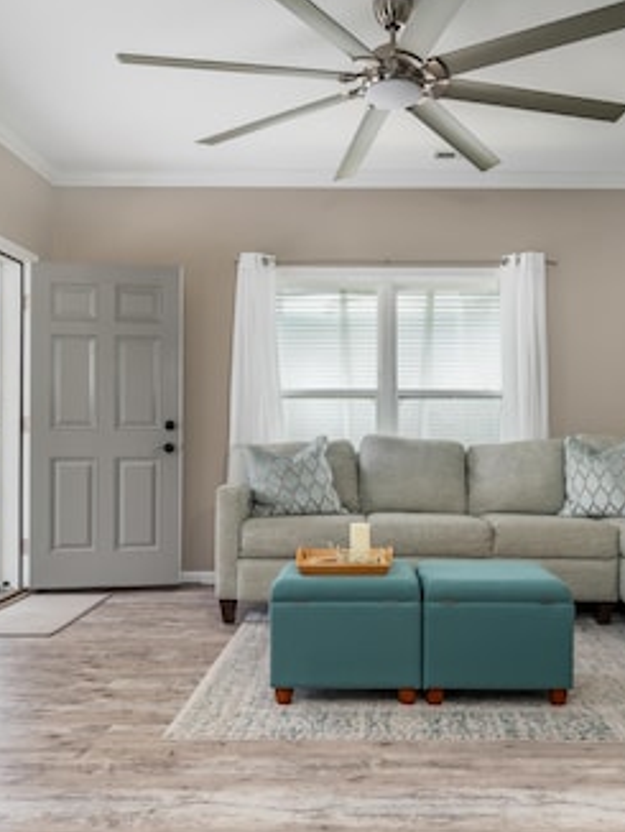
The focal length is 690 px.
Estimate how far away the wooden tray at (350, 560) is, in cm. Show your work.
Edge pixels: (295, 561), (394, 561)
Real span ~ 37.8 cm
Span in pixels = 394 - 295 = 99 px
Depth = focal length * real span / span in pixels = 690 * 37.8 / 99 = 263.5 cm
